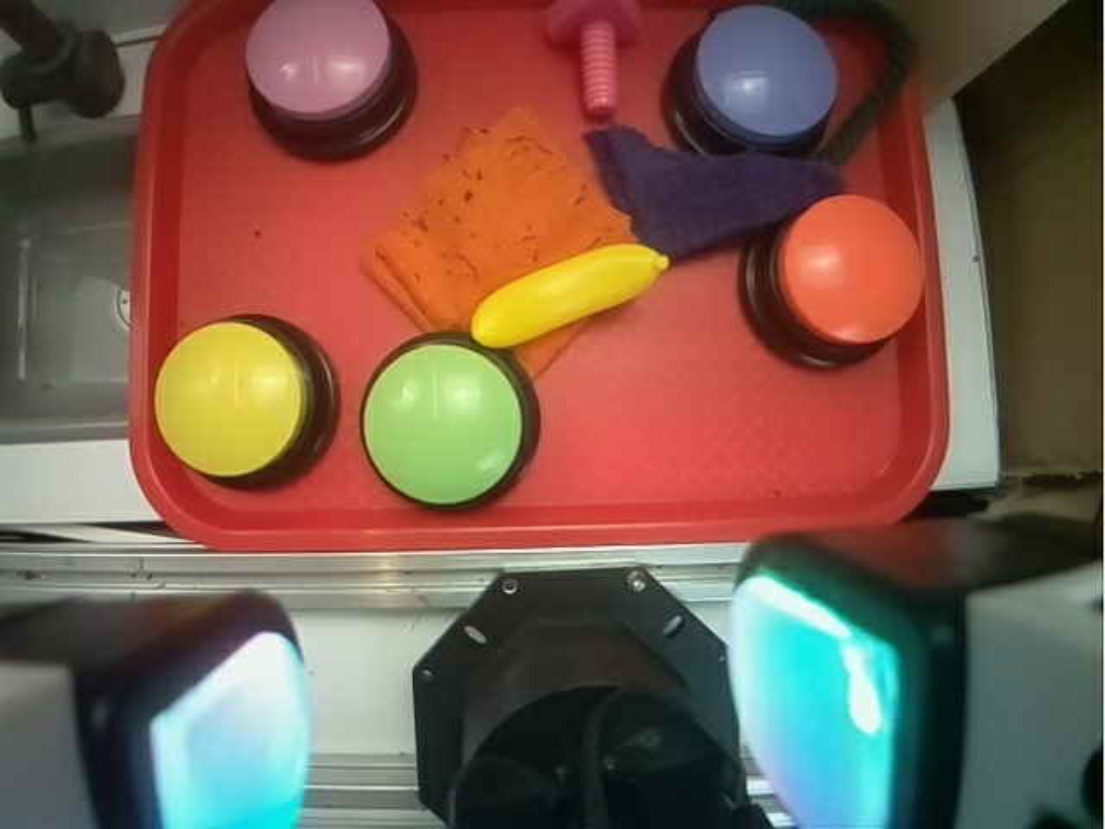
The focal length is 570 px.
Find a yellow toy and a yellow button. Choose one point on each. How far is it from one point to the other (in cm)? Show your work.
Yellow toy: at (567, 296), depth ~ 24.8 cm
Yellow button: at (232, 398), depth ~ 24.7 cm
Gap in the image plane ~ 15.4 cm
Depth gap = 24.8 - 24.7 = 0.1 cm
Total distance = sqrt(gap in the image plane**2 + depth gap**2) = sqrt(15.4**2 + 0.1**2) = 15.4 cm
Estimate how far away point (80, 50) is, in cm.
26.2
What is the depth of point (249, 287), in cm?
28.2
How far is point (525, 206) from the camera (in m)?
0.27
